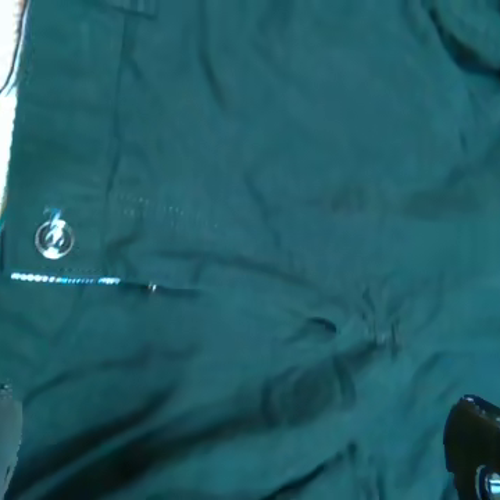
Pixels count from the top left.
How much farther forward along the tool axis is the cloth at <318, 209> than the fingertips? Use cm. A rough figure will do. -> ~18 centimetres
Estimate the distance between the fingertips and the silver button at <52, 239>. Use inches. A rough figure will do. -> ~5 inches
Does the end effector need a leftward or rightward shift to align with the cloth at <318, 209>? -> right
